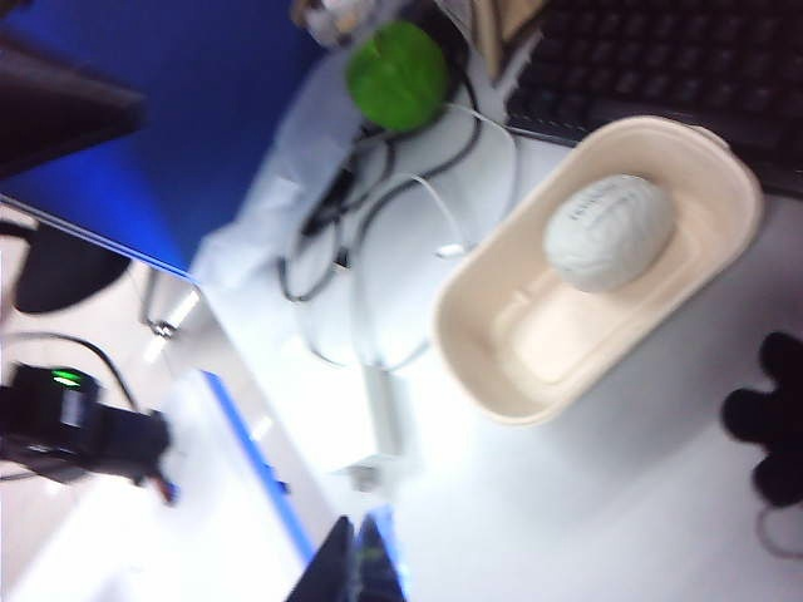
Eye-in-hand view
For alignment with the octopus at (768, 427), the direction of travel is right.
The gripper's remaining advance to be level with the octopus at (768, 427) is 10.9 cm.
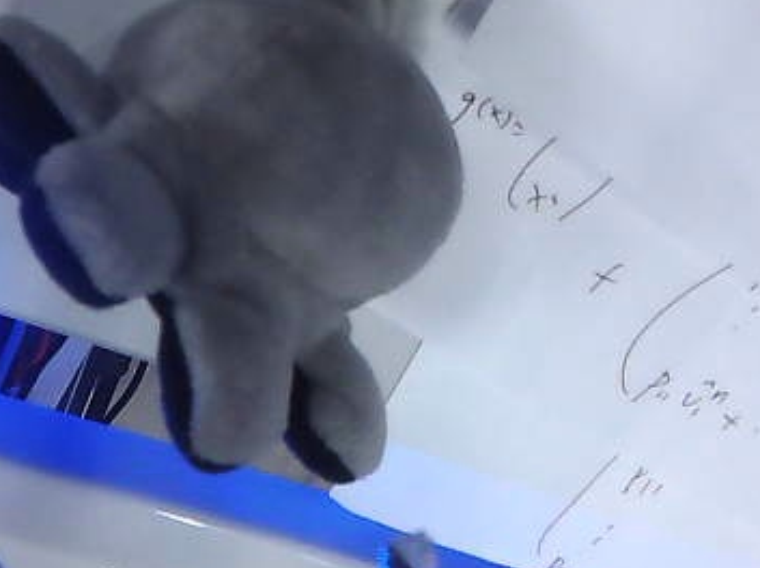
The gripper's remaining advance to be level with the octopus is 4.7 cm.
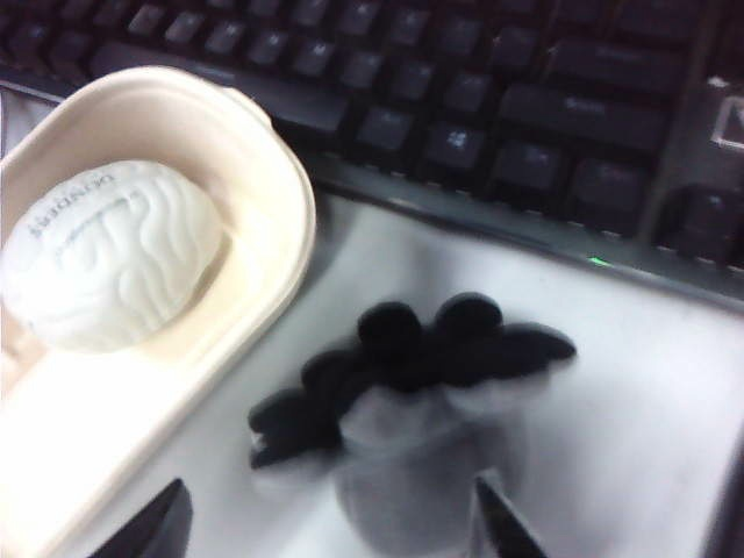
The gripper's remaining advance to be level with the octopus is 1.7 cm.
